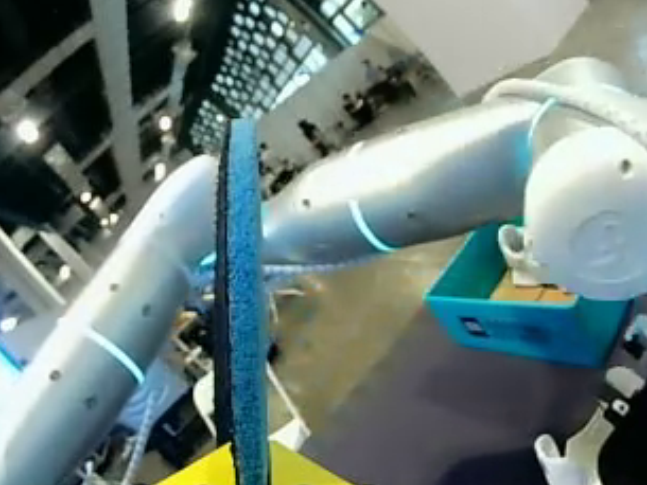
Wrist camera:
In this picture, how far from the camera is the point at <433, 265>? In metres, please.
3.105 m.
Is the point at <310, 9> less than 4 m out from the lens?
No.
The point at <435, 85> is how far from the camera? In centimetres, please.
712.2 cm.
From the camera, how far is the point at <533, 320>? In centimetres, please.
64.2 cm.
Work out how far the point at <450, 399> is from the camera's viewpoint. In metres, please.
0.787 m.
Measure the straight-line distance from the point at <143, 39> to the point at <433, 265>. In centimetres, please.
665.0 cm.
